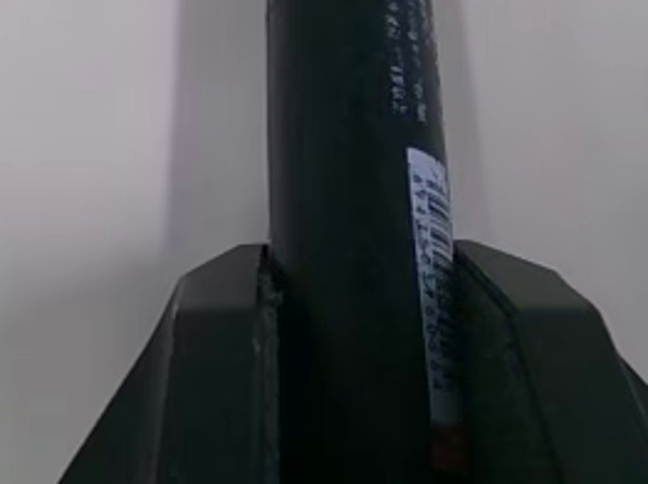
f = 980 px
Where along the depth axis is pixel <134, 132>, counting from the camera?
About 11.1 cm.
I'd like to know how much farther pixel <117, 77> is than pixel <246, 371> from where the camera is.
Depth difference is 4.4 cm.
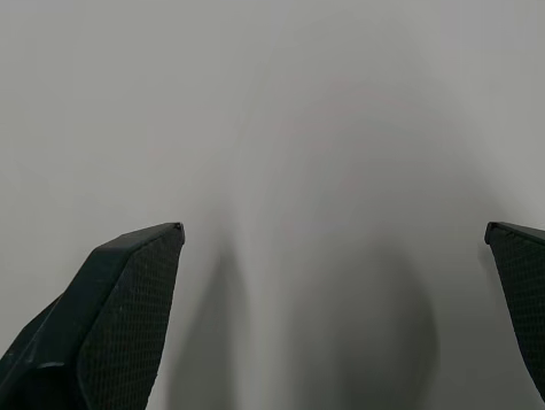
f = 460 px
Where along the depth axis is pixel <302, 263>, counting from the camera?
About 12.1 cm.
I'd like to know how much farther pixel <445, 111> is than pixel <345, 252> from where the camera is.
Depth difference is 2.9 cm.
